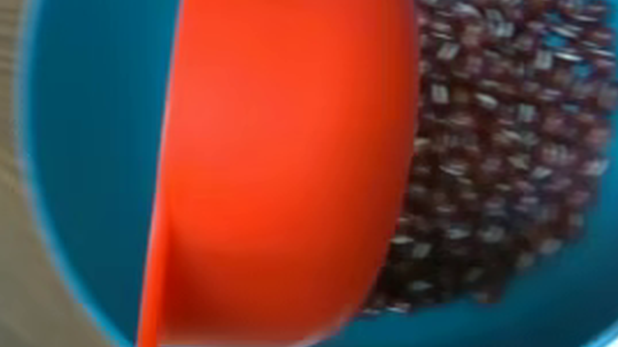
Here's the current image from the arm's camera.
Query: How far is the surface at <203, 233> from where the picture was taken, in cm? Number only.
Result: 9.5
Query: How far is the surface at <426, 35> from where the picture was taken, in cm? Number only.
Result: 21.0
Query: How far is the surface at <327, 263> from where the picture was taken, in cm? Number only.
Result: 10.3
